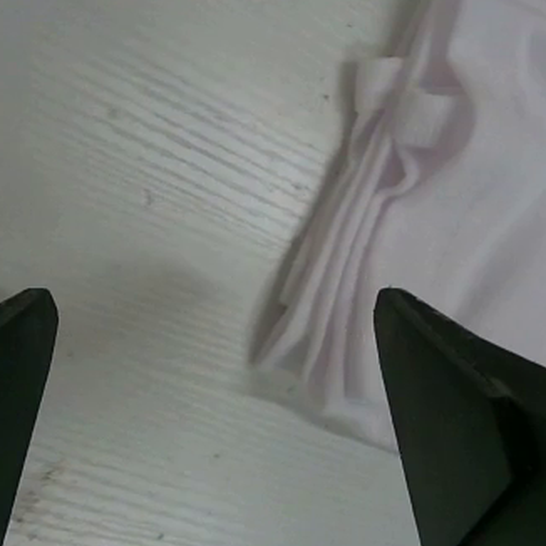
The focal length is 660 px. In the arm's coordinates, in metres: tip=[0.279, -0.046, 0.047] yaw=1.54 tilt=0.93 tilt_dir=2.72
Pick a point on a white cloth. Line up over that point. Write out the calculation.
White cloth: pixel (518, 188)
Where the gripper would land: (156, 286)
Gap right in the picture ~ 0.117 m
Gap up in the picture ~ 0.027 m
Picture right, in the arm's axes = (cos(yaw), sin(yaw)) = (cos(1.54), sin(1.54)) = (0.031, 1.000)
Picture up, in the arm's axes = (-sin(yaw), cos(yaw)) = (-1.000, 0.031)
Move = gap right * picture right + gap up * picture up = 0.117 * (0.031, 1.000) + 0.027 * (-1.000, 0.031) = (-0.023, 0.118) m
Target = tip + move = (0.279, -0.046) + (-0.023, 0.118) = (0.256, 0.072) m
Distance to move = sqrt((-0.023)**2 + 0.118**2) = 0.120 m
Lined up before the move (within 0.02 m)? 0.120 >= 0.02, so no
